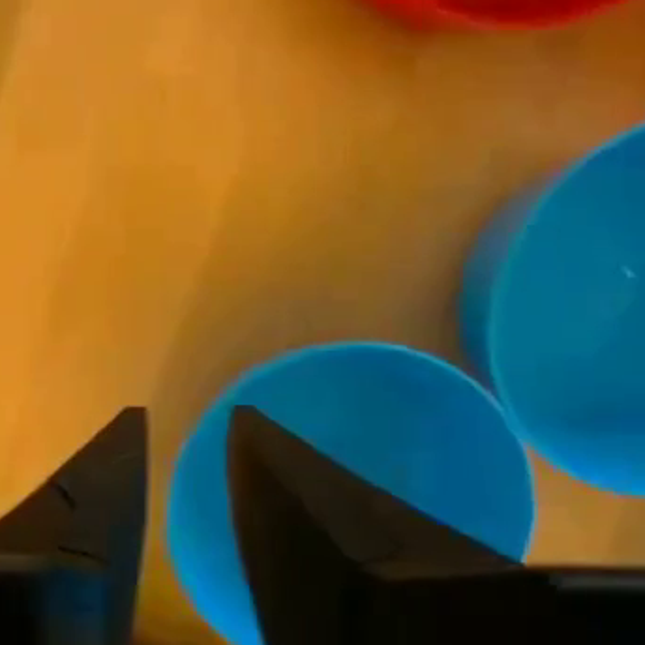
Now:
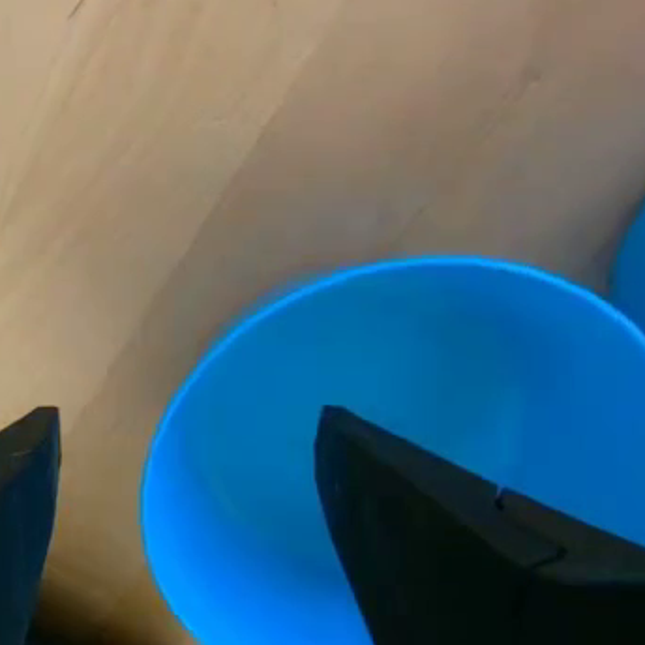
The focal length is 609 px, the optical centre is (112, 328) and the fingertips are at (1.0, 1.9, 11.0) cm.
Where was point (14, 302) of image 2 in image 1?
[55, 423]
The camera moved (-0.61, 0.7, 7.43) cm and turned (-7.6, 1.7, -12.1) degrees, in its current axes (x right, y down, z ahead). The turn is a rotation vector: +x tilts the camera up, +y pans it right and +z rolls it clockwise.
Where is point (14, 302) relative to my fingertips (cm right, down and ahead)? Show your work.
Match in image 1: (55, 423)
Lens distortion: small
Corrected for the turn = (55, 423) rotated by (7.6, -1.7, 12.1) degrees = (27, 326)
Parallax in y = 326 - 302 = 24 px
Pixels from centre = 326 - 328 = -2 px
Depth = (focal length × move down - pixels from centre × move ahead) / parallax = (609 × 0.7 - (-2) × 7.43) / 24 = (426.3 - (-14.86)) / 24 = 441.16 / 24 = 18.4 cm
Right of the camera = (x - centre x) × depth / focal length = (14 - 112) × 18.4 / 609 = -3.0 cm
Down from the camera = (y - centre y) × depth / focal length = (302 - 328) × 18.4 / 609 = -0.8 cm
Offset = (right, down, depth) - fingertips = (-3.0, -0.8, 18.4) - (1.0, 1.9, 11.0) = (-4.0, -2.7, 7.4) cm
Would closing now pinch that exact spot? no
